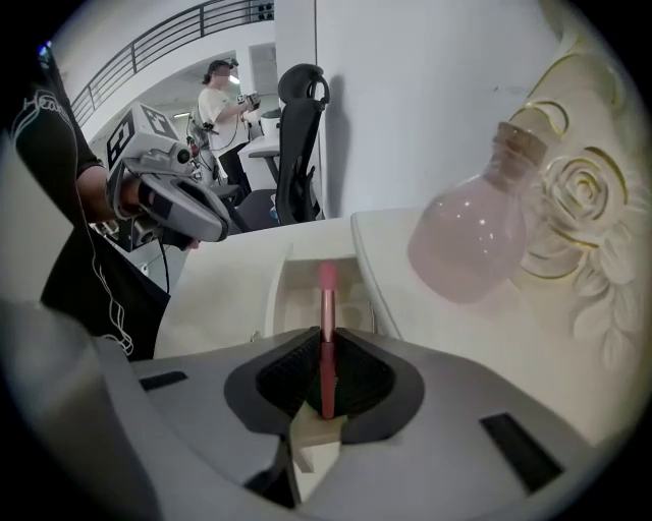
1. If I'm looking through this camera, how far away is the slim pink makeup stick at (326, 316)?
Approximately 12.6 centimetres.
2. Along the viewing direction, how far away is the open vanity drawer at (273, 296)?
Approximately 10.8 centimetres.
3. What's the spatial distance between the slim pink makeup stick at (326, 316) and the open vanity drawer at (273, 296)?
About 4.8 centimetres, straight-line.
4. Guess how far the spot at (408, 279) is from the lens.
Approximately 10.0 centimetres.
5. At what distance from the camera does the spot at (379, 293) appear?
Its depth is about 9.4 centimetres.
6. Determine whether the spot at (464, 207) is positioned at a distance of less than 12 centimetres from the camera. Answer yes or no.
yes
